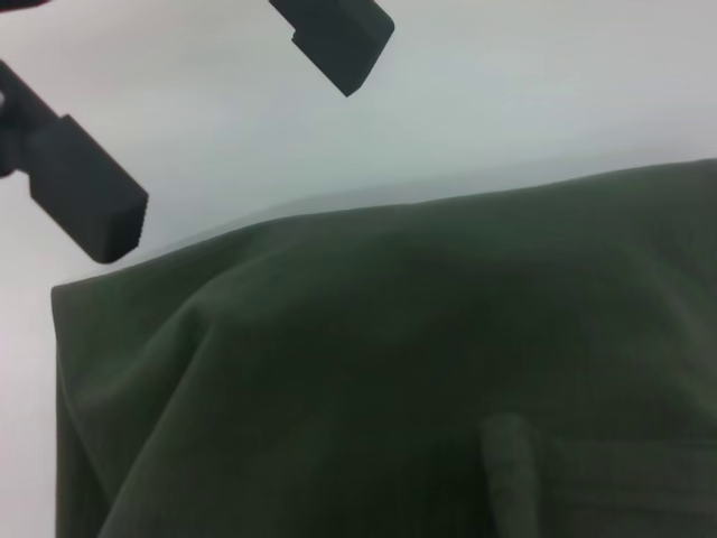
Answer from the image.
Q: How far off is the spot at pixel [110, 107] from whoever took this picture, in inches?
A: 12.3 inches
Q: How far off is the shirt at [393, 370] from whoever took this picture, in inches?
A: 8.5 inches
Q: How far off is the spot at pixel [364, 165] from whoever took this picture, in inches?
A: 11.9 inches
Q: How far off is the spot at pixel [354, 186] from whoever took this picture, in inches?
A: 11.7 inches
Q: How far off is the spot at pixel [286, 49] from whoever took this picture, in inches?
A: 13.0 inches
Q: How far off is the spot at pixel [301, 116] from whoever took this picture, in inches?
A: 12.3 inches
